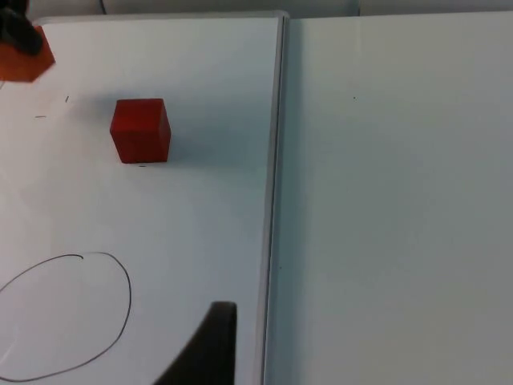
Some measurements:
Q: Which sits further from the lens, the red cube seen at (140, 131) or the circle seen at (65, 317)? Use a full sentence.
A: Between the circle seen at (65, 317) and the red cube seen at (140, 131), the greater distance from the camera belongs to the red cube.
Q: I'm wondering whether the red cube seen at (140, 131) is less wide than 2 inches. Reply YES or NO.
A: NO.
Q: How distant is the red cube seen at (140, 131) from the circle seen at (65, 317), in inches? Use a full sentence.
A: Taking depth into account, the circle seen at (65, 317) and the red cube seen at (140, 131) are 7.7 inches apart.
